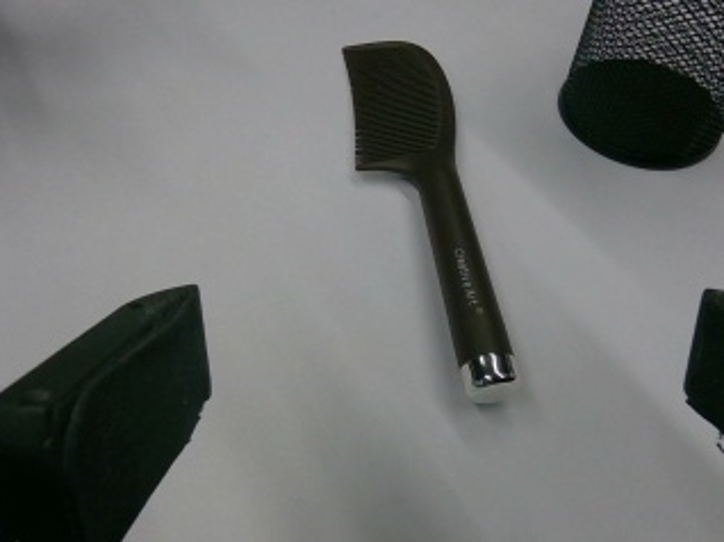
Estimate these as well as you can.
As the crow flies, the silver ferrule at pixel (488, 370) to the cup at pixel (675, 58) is 14.8 cm.
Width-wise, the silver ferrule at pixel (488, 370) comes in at 1.6 cm.
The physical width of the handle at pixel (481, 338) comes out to 1.7 cm.
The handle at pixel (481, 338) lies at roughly 16.1 cm from the camera.
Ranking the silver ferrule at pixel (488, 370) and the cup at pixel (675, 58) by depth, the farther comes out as the cup.
